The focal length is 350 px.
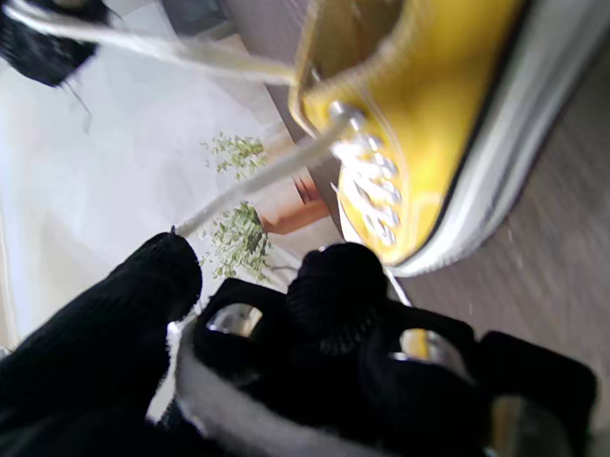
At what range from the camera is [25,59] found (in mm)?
95

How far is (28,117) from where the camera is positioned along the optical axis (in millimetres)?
594

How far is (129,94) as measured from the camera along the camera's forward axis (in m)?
0.618

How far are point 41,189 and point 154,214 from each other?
0.200m

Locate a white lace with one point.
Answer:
(258, 180)

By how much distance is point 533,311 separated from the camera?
5.86 inches

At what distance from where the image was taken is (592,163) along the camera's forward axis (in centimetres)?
10.0

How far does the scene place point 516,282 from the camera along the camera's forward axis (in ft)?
0.495

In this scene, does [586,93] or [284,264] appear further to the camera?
[284,264]

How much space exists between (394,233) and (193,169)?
486 mm

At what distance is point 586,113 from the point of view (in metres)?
0.096

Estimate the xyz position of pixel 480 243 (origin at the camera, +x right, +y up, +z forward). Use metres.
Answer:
(0.077, -0.007, 0.158)

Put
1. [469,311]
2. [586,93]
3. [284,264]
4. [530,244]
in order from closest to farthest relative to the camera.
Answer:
[586,93], [530,244], [469,311], [284,264]

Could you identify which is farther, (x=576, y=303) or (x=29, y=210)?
(x=29, y=210)

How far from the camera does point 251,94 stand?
618 mm

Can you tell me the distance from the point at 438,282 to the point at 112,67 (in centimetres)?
68.6

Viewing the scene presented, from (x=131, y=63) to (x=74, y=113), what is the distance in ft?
0.452

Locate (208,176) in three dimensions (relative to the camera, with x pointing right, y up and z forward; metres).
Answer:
(-0.160, 0.085, 0.567)
